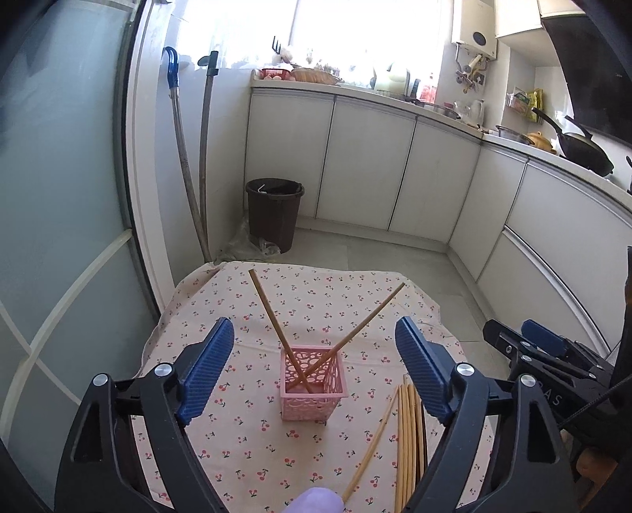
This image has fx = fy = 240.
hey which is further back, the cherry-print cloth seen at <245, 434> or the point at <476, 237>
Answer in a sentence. Looking at the cherry-print cloth seen at <245, 434> and the point at <476, 237>, the one further back is the point at <476, 237>.
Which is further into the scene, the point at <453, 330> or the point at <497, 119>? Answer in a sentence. Of the point at <453, 330> and the point at <497, 119>, the camera is farther from the point at <497, 119>.
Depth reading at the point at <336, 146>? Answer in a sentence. In this image, the depth of the point at <336, 146> is roughly 1071 millimeters.
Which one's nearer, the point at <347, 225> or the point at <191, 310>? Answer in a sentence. Between the point at <347, 225> and the point at <191, 310>, the one more in the foreground is the point at <191, 310>.
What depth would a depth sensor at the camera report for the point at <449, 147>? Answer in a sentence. The distance from the camera to the point at <449, 147> is 1014 millimeters.
